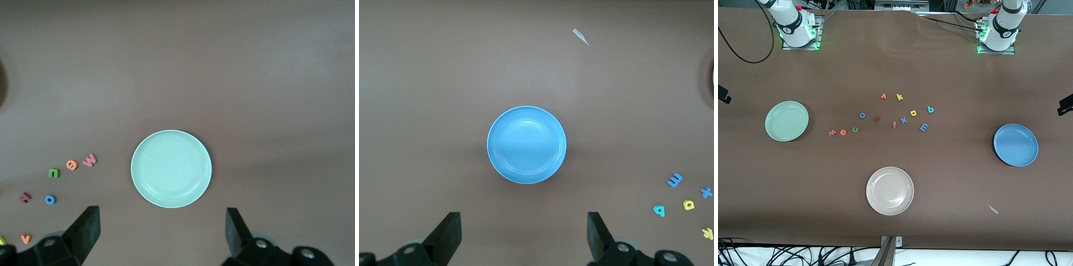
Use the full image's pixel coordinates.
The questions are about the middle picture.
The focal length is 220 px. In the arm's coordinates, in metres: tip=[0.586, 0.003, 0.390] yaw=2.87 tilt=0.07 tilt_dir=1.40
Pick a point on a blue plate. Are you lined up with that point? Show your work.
Blue plate: pixel (526, 145)
Where the gripper would land: (533, 136)
Error right in the image: about -0.017 m
Error up in the image: about -0.021 m
Image right, in the arm's axes = (cos(yaw), sin(yaw)) = (cos(2.87), sin(2.87)) = (-0.963, 0.268)
Image up, in the arm's axes = (-sin(yaw), cos(yaw)) = (-0.268, -0.963)
Move = error right * image right + error up * image up = -0.017 * (-0.963, 0.268) + (-0.021) * (-0.268, -0.963) = (0.022, 0.016) m
Goal = tip + move = (0.586, 0.003) + (0.022, 0.016) = (0.608, 0.019) m
Length of the move = sqrt(0.022^2 + 0.016^2) = 0.027 m
Lined up (within 0.02 m)? 0.027 >= 0.02, so no
